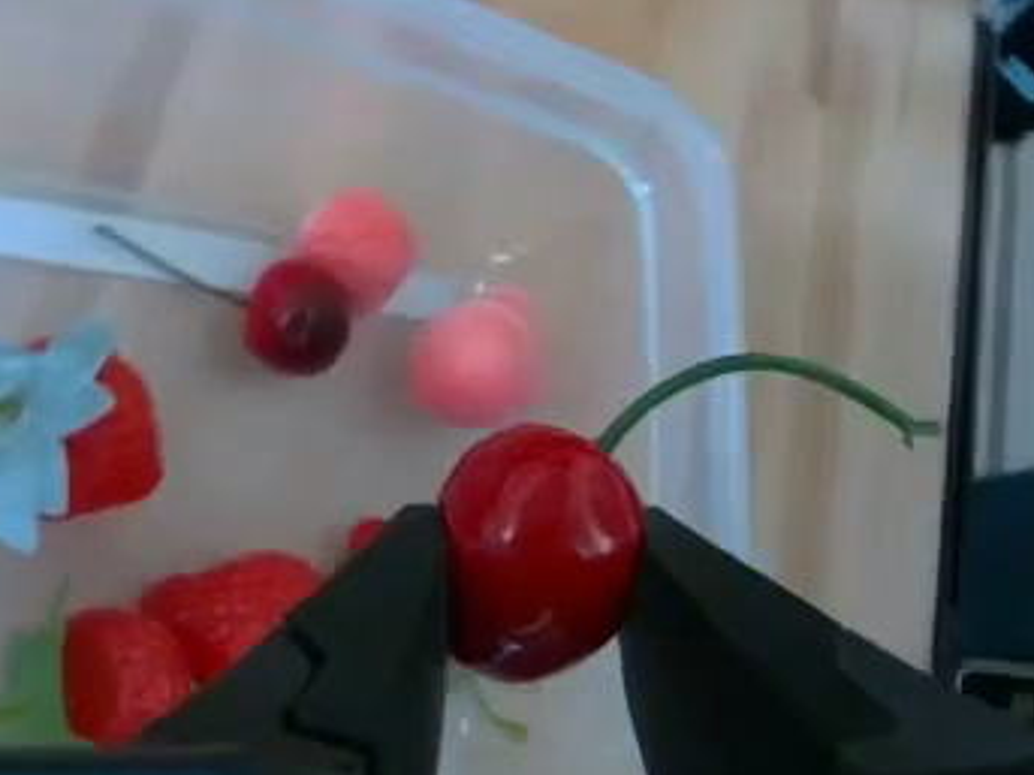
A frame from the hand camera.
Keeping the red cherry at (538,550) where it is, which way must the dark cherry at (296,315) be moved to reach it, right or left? right
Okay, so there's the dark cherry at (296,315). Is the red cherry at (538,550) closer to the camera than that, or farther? closer
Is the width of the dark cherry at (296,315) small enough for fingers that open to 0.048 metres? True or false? true
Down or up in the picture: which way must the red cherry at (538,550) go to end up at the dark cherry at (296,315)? up
